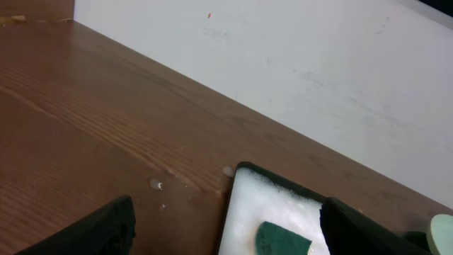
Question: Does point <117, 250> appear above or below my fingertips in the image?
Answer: below

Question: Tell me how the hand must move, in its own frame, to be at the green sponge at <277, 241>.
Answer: right 6 centimetres, down 17 centimetres and forward 11 centimetres

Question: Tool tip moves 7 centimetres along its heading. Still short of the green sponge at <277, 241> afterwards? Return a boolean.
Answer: true

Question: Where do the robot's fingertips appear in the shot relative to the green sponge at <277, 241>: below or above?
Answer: above

